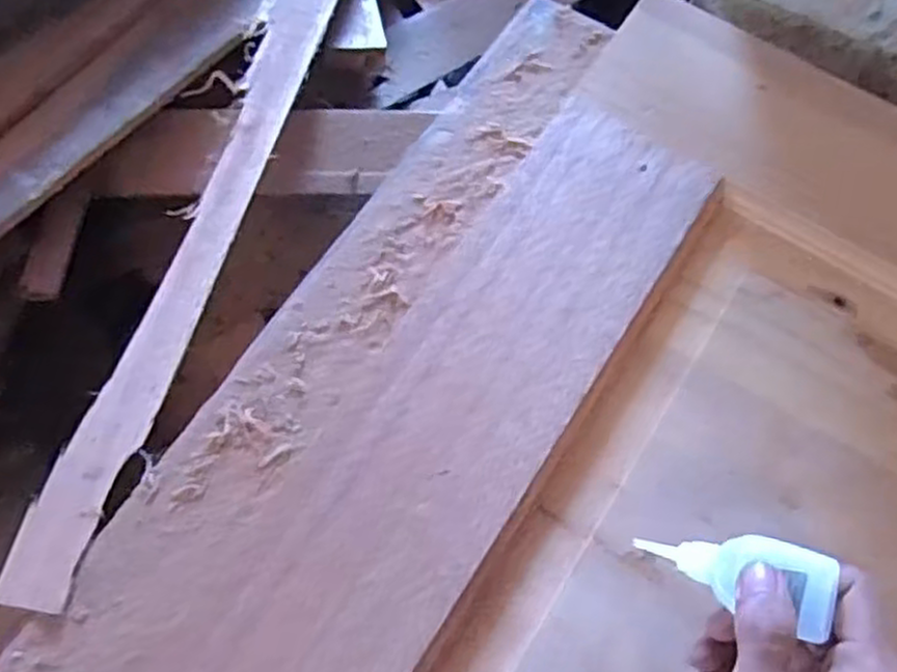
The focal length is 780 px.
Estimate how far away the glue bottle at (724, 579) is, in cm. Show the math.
Endpoints: (632, 540), (834, 622)
Actual span ≈ 9.3 cm
Span in pixels = √((834 − 632)² + (622 − 540)²) = 218 px
Depth = focal length × actual span / span in pixels = 780 × 9.3 / 218 = 33.3 cm
